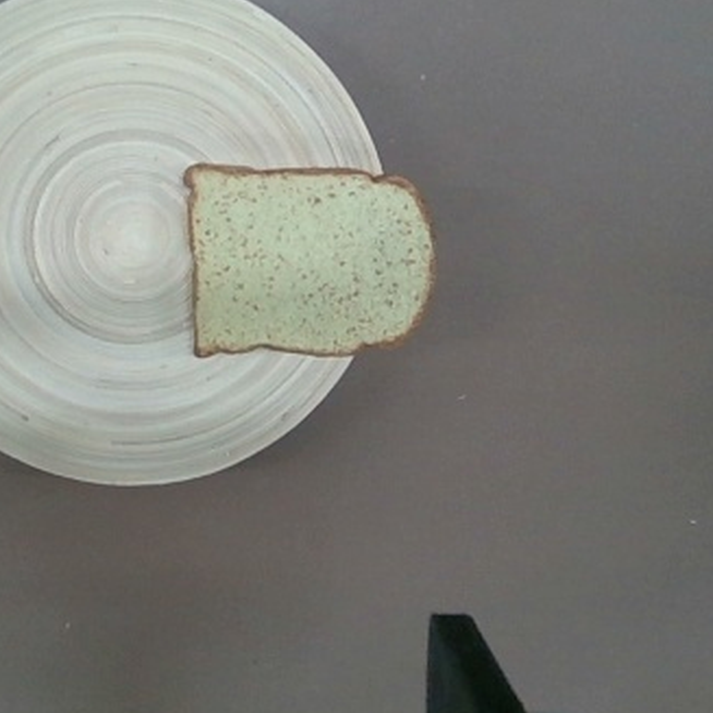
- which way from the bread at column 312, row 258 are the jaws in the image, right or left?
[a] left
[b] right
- [a]
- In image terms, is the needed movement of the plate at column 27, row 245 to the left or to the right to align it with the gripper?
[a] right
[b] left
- [a]
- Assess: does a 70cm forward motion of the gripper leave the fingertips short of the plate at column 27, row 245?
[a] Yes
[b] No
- [b]
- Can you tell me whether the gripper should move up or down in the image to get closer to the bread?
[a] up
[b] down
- [a]
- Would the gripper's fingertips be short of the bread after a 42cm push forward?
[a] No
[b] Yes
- [a]
